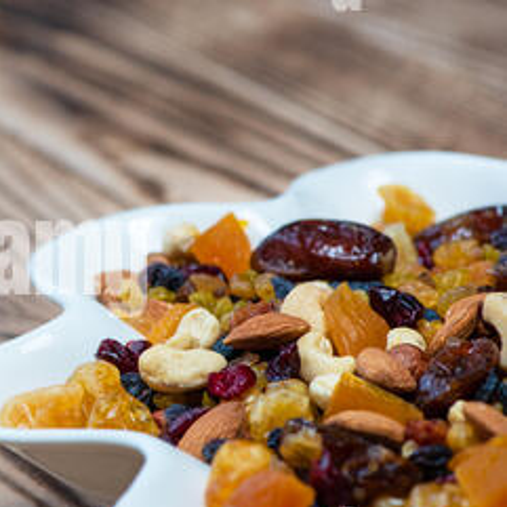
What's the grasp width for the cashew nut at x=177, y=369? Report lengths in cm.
About 1.1 cm, judging by the image.

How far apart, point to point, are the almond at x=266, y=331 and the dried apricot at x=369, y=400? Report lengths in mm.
Around 40 mm, point to point.

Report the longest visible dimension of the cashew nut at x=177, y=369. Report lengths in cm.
It's about 2.3 cm long.

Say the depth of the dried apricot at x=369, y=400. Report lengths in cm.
It's roughly 41.2 cm from the lens.

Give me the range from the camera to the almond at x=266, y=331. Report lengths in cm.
Roughly 44.1 cm from the viewpoint.

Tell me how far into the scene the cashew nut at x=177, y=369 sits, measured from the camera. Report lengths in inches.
About 17.4 in from the camera.

